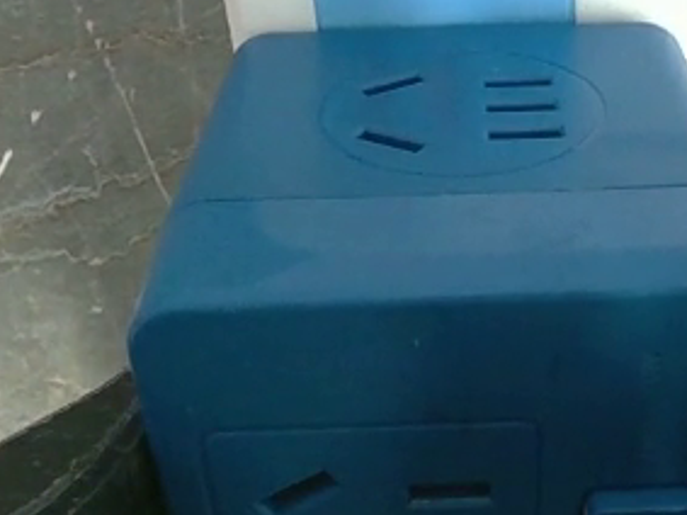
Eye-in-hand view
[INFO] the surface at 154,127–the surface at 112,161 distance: 0.5 in
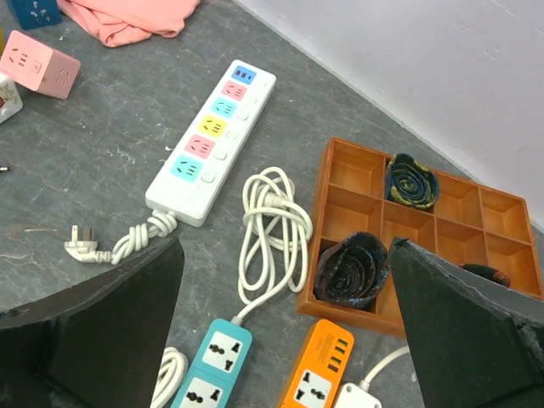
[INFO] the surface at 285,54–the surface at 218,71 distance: 5.7 in
